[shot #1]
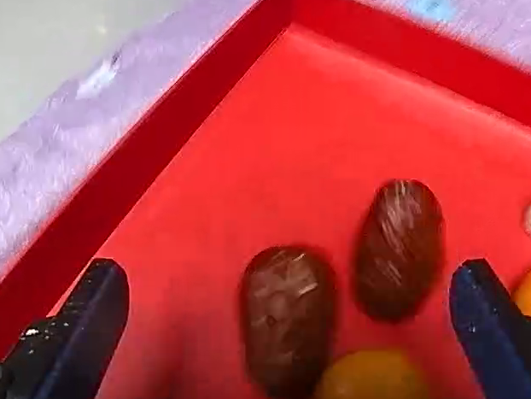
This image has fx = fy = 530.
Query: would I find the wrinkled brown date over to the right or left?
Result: right
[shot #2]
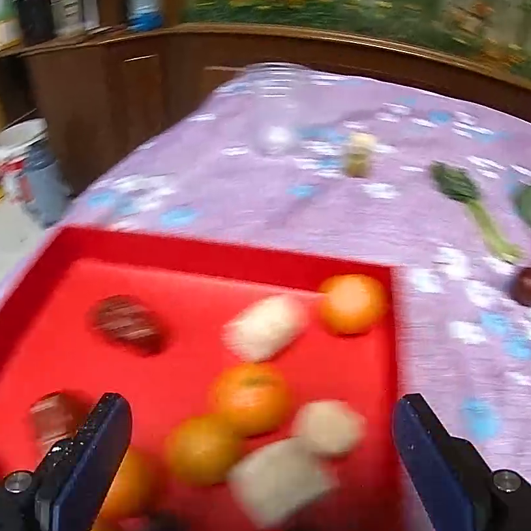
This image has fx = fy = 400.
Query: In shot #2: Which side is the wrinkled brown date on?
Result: left
